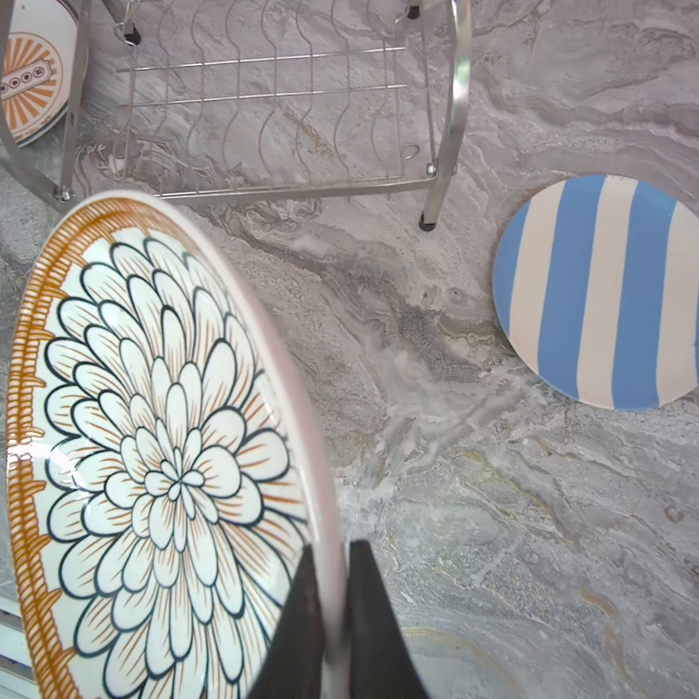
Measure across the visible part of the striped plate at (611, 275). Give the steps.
Physical span ≈ 20.4 cm
Edge pixels: (557, 389), (669, 196)
Apparent span = √((669 - 557)² + (389 - 196)²) = 223 px
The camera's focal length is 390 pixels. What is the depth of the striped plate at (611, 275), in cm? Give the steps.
Depth = focal length · physical span / apparent span = 390 · 20.4 / 223 = 35.7 cm
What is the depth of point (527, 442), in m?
0.341
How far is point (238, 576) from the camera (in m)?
0.133
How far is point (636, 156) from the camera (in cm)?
38.2
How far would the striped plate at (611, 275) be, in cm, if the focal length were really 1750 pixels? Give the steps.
Depth = focal length · physical span / apparent span = 1750 · 20.4 / 223 = 160.1 cm
